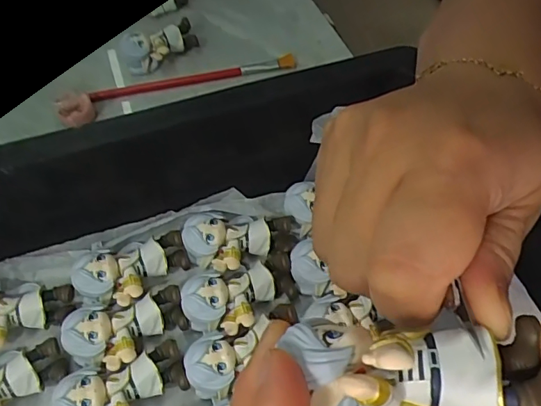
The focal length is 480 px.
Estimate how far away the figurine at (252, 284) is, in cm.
26.2
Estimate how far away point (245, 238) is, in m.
0.270
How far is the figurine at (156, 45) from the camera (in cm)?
39.2
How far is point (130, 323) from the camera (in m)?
0.240
